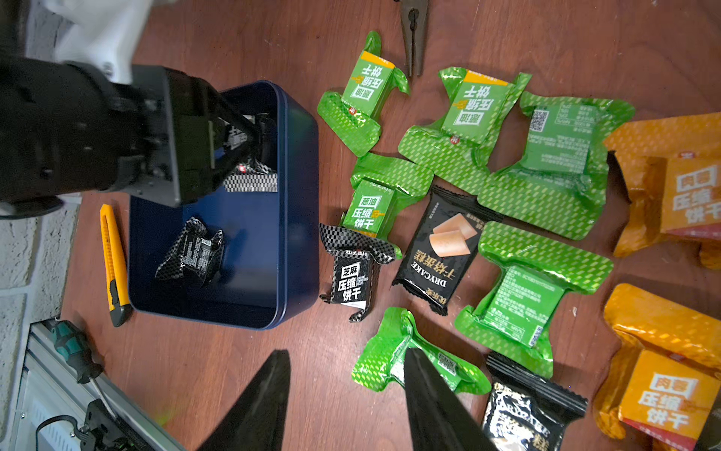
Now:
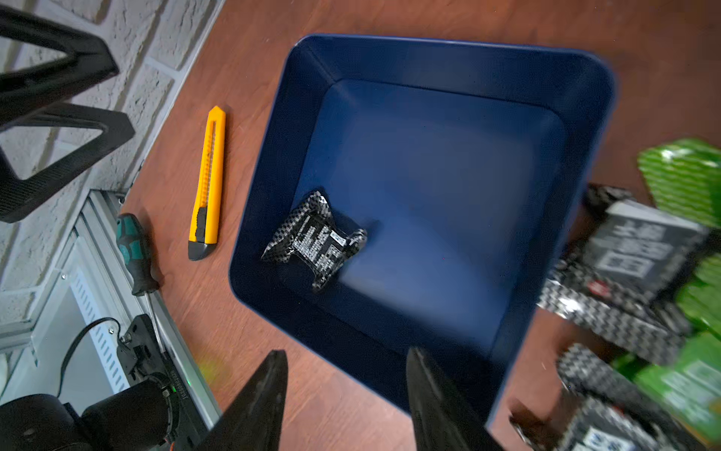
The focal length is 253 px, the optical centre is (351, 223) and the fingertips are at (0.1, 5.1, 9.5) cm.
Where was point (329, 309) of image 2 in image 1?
[209, 296]
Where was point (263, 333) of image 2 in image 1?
[182, 349]
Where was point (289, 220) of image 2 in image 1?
[173, 243]
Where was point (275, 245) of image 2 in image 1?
[165, 265]
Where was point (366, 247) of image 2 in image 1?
[238, 243]
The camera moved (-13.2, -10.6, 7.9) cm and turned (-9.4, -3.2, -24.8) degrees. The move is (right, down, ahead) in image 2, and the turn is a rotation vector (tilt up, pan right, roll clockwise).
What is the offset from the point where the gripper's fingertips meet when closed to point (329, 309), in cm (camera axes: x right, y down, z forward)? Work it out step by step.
In image 1: (209, 296)
Lens distortion: small
Corrected for the turn = (209, 296) rotated by (9.4, 3.2, 24.8) degrees = (220, 193)
Disparity in y = 193 − 309 = -116 px
Pixels from centre = 193 − 223 = -30 px
Depth = (focal length × move down − pixels from centre × move ahead) ÷ disparity = (253 × (-10.6) − (-30) × 7.9) ÷ (-116) = (-2681.8 − (-237)) ÷ (-116) = -2444.8 ÷ (-116) = 21.1 cm
Right of the camera ≈ -1.9 cm
Down from the camera ≈ 6.7 cm
Offset = (right, down, depth) − fingertips = (-1.9, 6.7, 21.1) − (0.1, 5.1, 9.5) = (-2.0, 1.6, 11.6) cm
Between the fingers? no
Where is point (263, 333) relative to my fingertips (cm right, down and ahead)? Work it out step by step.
In image 1: (182, 349)
Lens distortion: small
Corrected for the turn = (182, 349) rotated by (9.4, 3.2, 24.8) degrees = (182, 227)
Disparity in y = 227 − 333 = -106 px
Pixels from centre = 227 − 223 = 4 px
Depth = (focal length × move down − pixels from centre × move ahead) ÷ disparity = (253 × (-10.6) − 4 × 7.9) ÷ (-106) = (-2681.8 − 31.6) ÷ (-106) = -2713.4 ÷ (-106) = 25.6 cm
Right of the camera ≈ -8.9 cm
Down from the camera ≈ 10.4 cm
Offset = (right, down, depth) − fingertips = (-8.9, 10.4, 25.6) − (0.1, 5.1, 9.5) = (-9.0, 5.3, 16.1) cm
Between the fingers? no
